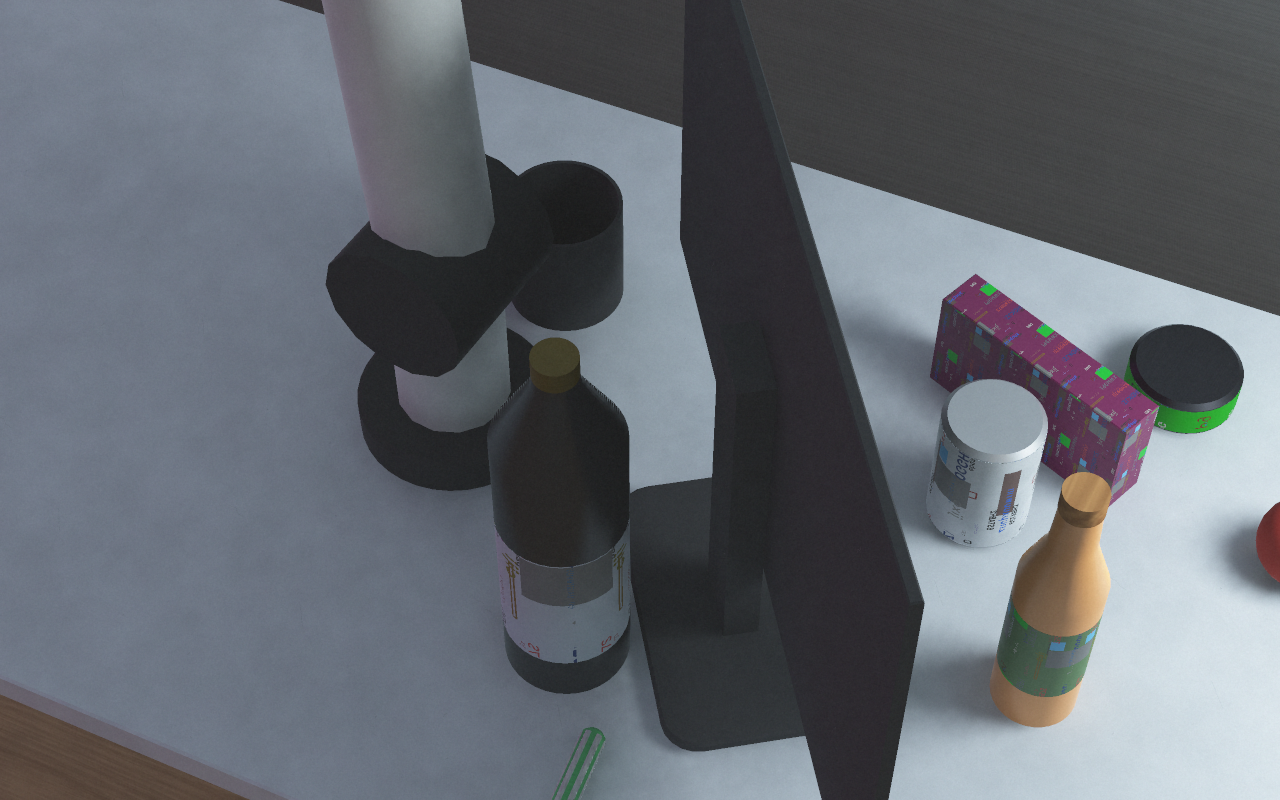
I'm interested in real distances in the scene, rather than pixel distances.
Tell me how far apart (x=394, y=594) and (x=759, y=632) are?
261 millimetres

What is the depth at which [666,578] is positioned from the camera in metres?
1.570

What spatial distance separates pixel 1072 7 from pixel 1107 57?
57 mm

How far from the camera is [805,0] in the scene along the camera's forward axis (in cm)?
198.6

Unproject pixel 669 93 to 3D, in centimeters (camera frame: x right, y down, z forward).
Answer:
(2.9, -29.7, 214.9)

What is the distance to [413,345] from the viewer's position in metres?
1.514

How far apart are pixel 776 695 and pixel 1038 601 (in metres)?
0.207

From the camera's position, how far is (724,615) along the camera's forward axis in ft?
4.984

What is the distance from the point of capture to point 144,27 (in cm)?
194.1

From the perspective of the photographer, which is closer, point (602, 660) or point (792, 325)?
point (792, 325)

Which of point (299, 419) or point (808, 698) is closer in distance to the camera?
point (808, 698)

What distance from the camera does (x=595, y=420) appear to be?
1.334m

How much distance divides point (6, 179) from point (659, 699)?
73.3 cm

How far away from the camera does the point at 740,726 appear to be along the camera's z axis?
4.905ft

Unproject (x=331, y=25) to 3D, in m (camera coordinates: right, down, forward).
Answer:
(-0.188, -0.228, 1.349)

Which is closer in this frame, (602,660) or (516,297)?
(602,660)

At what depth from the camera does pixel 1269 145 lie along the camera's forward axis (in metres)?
1.885

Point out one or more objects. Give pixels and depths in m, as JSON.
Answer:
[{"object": "box", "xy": [1052, 372], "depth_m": 1.580}]
